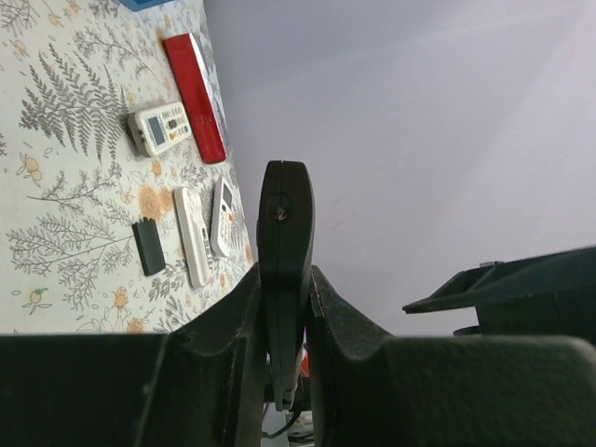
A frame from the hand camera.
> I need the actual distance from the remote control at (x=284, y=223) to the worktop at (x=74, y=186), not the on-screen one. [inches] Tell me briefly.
Roughly 10.8 inches in a straight line.
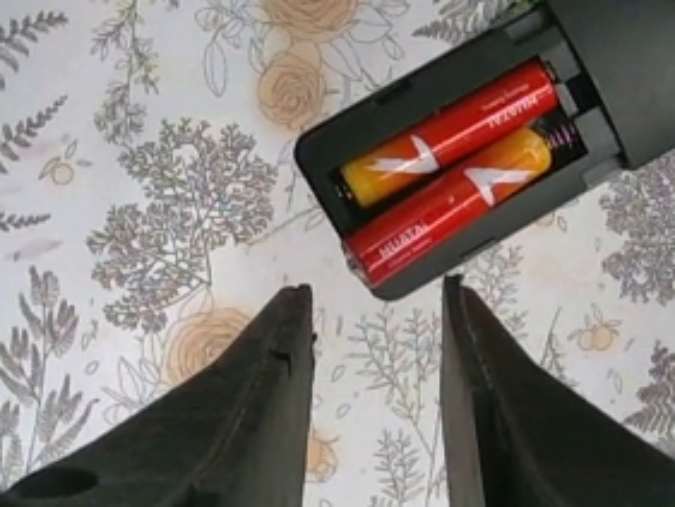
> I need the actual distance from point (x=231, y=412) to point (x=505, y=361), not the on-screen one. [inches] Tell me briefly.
Roughly 1.3 inches in a straight line.
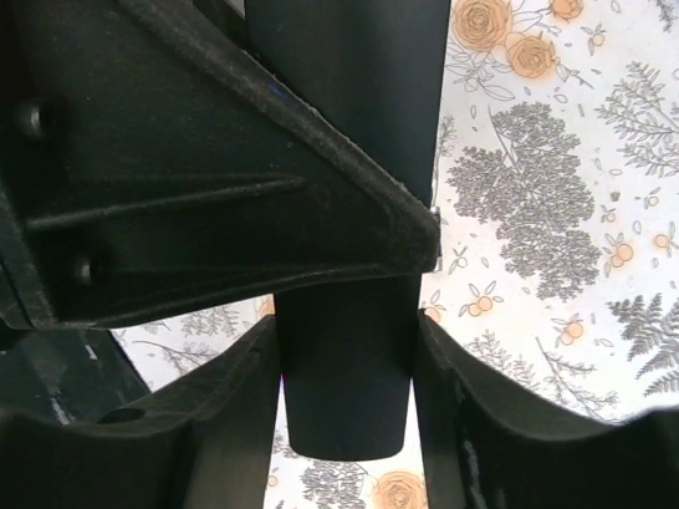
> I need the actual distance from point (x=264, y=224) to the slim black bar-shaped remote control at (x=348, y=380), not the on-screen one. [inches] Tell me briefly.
Roughly 2.3 inches in a straight line.
